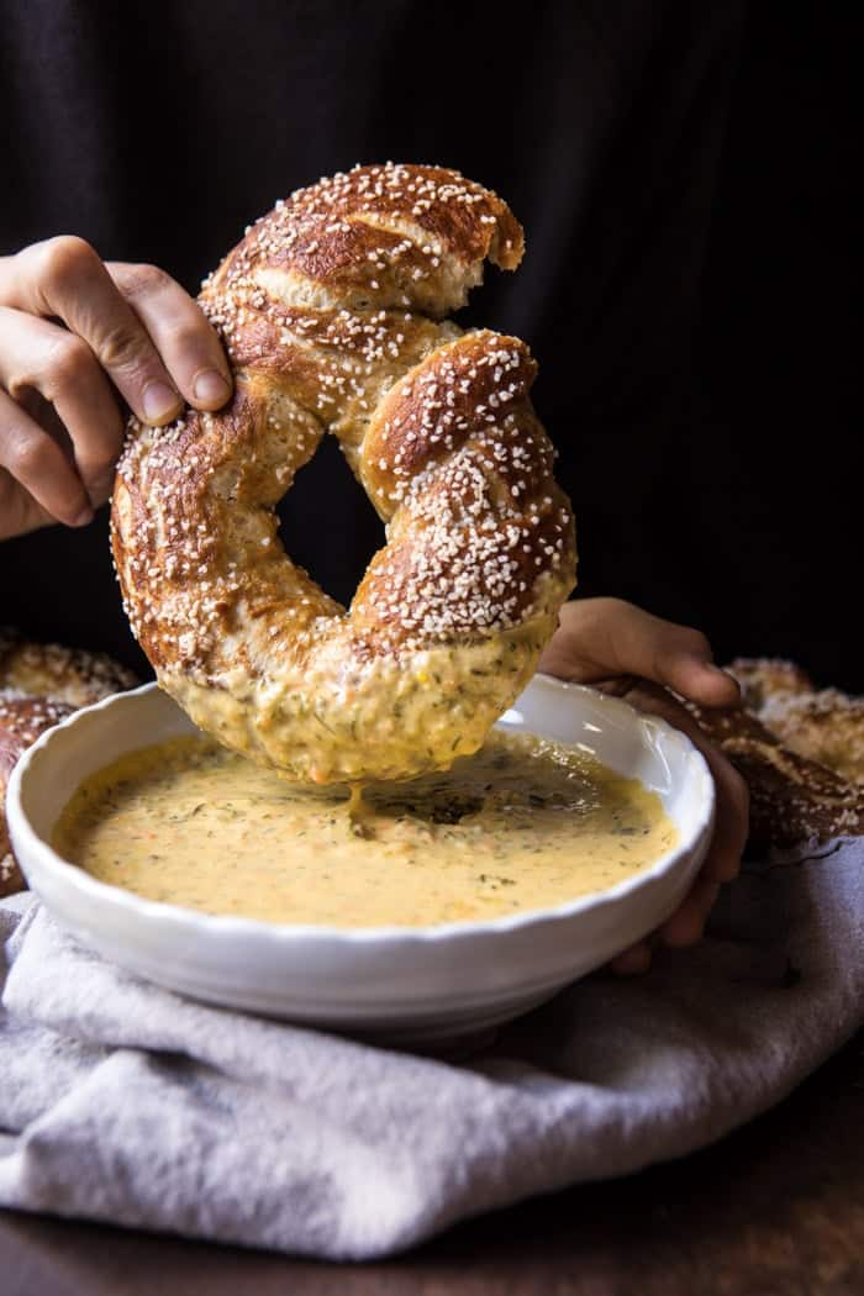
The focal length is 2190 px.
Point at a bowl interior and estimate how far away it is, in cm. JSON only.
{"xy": [528, 711], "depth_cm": 65.5}
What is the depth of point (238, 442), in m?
0.578
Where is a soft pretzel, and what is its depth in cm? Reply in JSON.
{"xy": [409, 454], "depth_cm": 56.5}
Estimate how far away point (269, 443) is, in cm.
58.3
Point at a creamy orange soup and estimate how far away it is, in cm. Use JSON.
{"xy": [369, 836], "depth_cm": 56.9}
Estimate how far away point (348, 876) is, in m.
0.543
